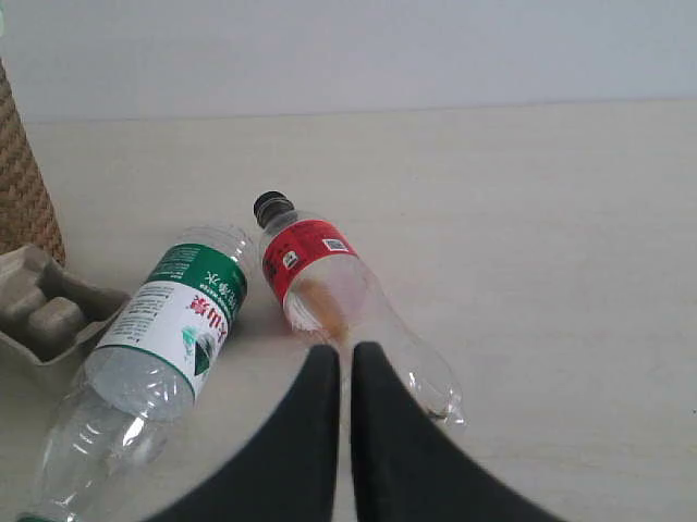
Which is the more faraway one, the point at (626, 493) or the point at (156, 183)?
point at (156, 183)
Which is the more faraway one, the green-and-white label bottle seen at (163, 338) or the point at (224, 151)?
point at (224, 151)
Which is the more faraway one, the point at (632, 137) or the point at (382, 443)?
point at (632, 137)
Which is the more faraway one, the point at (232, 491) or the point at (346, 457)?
point at (346, 457)
